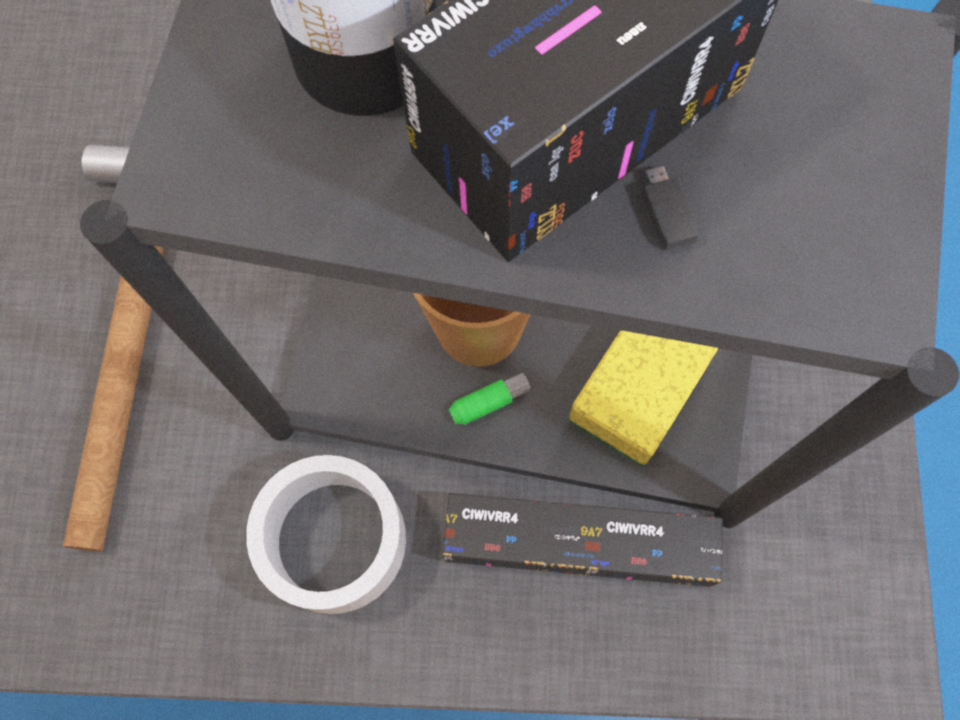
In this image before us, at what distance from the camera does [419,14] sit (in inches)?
13.80

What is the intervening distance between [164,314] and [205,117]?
0.331ft

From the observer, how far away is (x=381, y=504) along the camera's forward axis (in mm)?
624

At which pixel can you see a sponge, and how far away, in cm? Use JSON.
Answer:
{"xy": [638, 392], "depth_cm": 63.8}

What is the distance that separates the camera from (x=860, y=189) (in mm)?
377

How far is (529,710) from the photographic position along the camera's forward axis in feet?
2.071

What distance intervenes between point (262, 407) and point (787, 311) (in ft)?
1.159

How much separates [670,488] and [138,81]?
51.5 cm

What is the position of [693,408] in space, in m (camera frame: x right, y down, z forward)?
(0.146, 0.033, 0.673)

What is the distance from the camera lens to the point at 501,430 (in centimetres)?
67.0

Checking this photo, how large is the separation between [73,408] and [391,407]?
22.7 centimetres

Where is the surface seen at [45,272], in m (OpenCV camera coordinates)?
(-0.321, -0.065, 0.729)

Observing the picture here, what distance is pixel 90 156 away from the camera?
2.389ft

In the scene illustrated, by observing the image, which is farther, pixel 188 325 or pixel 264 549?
pixel 264 549

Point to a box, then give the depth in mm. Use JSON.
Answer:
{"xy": [583, 540], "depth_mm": 627}

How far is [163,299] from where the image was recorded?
432 millimetres

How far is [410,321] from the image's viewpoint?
0.696 meters

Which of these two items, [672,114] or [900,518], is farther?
[900,518]

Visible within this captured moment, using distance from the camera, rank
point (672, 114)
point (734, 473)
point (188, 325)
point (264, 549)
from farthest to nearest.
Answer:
point (734, 473) → point (264, 549) → point (188, 325) → point (672, 114)
